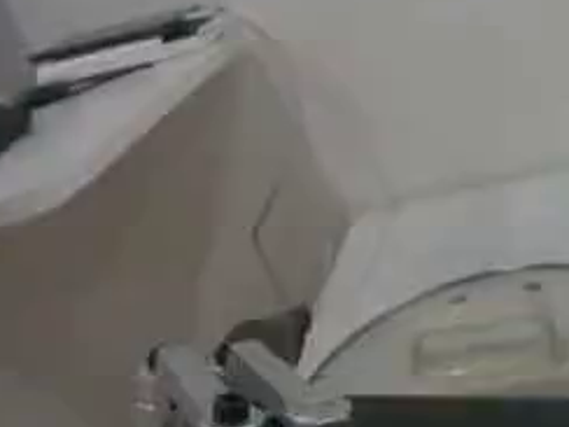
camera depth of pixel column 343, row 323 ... 607mm.
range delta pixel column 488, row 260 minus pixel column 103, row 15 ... -165mm.
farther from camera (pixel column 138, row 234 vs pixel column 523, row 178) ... Pixel column 138, row 234.
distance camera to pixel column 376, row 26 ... 704mm.
